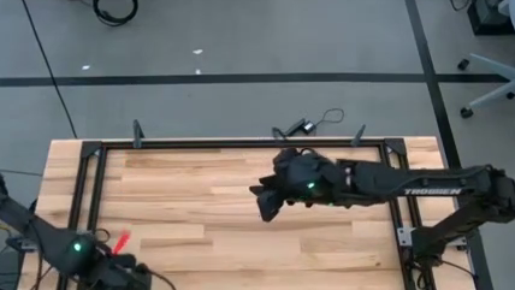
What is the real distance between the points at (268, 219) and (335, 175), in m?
0.158
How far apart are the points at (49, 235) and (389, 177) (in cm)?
59.6
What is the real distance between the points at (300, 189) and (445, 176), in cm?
25.3
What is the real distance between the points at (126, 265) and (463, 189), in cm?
66.7
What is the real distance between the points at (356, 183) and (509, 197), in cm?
27.0
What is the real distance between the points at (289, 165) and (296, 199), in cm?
7.2
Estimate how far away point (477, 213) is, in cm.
72.5
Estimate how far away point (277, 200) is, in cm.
74.7
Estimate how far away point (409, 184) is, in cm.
66.1
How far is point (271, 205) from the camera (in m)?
0.734
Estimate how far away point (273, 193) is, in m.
0.740
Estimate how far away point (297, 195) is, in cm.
75.1
